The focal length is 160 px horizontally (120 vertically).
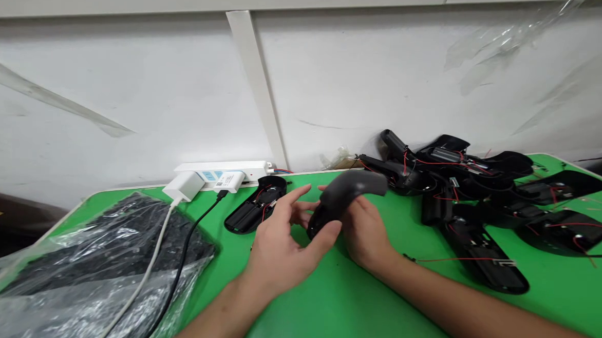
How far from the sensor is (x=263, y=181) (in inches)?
12.46

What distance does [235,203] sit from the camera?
336mm

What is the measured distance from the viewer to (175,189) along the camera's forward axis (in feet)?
1.005

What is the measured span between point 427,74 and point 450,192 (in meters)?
0.261

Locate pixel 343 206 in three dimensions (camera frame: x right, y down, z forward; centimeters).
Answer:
(4.8, 5.6, 17.8)

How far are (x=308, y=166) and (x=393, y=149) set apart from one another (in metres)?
0.202

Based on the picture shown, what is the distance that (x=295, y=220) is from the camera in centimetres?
23.8

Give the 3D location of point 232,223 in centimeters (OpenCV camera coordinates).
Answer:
(-11.1, 11.7, 26.9)

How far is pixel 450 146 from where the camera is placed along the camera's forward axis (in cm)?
36.1

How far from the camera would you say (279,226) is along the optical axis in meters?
0.174

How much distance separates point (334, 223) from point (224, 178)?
238mm

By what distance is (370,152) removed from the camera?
39.2cm

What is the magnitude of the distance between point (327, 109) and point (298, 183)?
0.667 feet

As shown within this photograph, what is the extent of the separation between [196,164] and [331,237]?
1.110ft

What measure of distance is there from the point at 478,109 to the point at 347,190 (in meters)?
0.399

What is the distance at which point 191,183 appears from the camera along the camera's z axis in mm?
338

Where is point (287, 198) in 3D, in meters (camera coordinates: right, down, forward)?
(-0.016, 0.046, 0.193)

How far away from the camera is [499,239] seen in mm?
245
